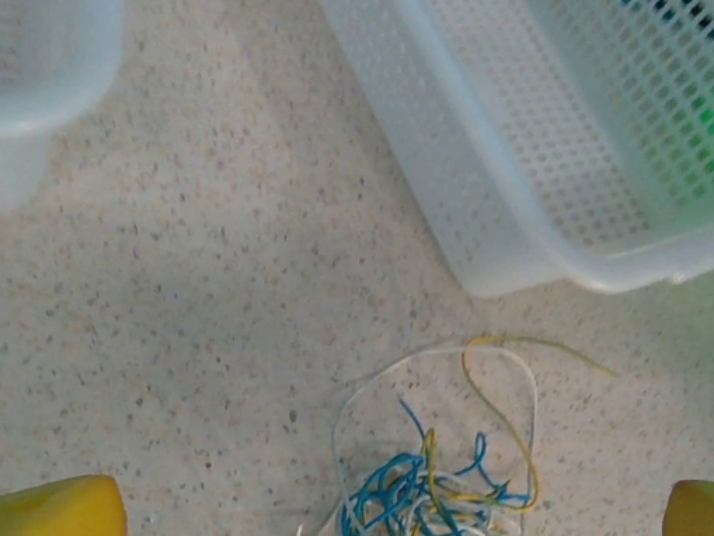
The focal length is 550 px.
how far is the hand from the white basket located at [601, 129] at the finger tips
It measures 378 mm.

